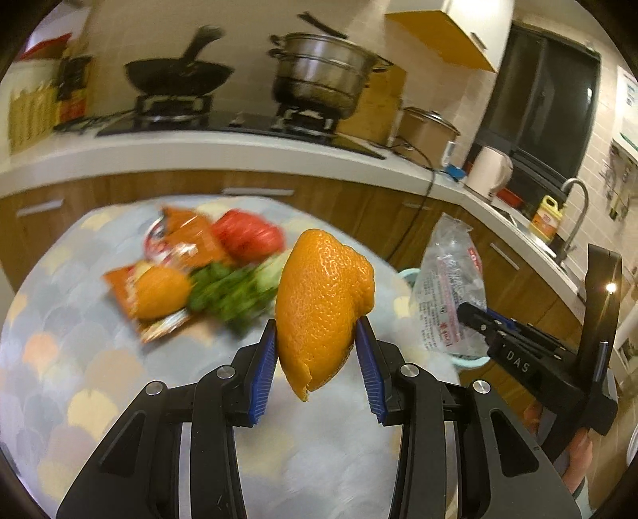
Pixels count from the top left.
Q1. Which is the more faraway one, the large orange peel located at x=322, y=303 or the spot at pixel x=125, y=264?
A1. The spot at pixel x=125, y=264.

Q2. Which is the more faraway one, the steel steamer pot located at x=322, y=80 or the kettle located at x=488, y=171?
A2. The kettle.

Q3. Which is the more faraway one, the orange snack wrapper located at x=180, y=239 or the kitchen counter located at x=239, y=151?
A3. The kitchen counter.

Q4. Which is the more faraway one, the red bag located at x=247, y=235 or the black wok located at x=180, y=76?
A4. The black wok.

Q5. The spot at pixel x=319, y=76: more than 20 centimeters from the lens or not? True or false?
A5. True.

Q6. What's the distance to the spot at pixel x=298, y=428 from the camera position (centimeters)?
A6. 17.1 centimeters.

